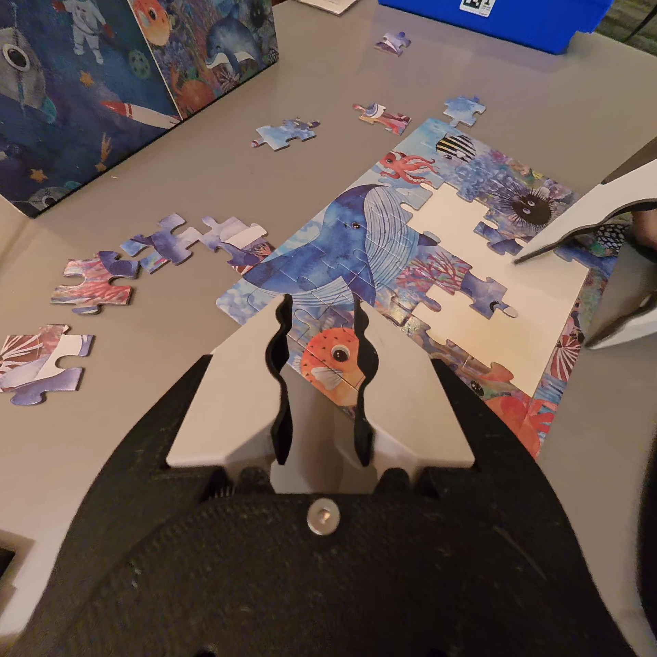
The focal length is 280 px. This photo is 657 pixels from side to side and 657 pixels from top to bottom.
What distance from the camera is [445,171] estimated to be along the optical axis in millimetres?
261

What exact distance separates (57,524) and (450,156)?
1.268 ft

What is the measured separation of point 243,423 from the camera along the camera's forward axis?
0.235ft

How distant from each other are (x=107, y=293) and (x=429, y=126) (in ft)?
1.09

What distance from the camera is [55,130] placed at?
0.19 metres

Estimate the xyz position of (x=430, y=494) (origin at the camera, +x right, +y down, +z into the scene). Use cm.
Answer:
(2.3, 3.8, 6.3)

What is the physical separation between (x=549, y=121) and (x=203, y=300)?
0.42m

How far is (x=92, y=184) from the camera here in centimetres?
21.7

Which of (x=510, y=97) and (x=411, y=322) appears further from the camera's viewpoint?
(x=510, y=97)

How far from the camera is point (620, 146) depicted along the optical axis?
0.30 m

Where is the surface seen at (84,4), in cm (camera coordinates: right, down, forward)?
(-15.5, -20.6, 17.5)

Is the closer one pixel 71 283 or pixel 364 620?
pixel 364 620

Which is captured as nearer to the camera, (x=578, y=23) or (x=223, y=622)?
(x=223, y=622)

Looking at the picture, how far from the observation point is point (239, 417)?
0.07 m

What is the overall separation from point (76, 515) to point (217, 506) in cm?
3.7

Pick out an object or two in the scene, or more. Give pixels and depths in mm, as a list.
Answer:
- blue bin (515, 25): 369 mm
- picture box (89, 99): 196 mm

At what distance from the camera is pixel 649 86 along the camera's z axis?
1.203 feet

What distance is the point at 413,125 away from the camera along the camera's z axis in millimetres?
289
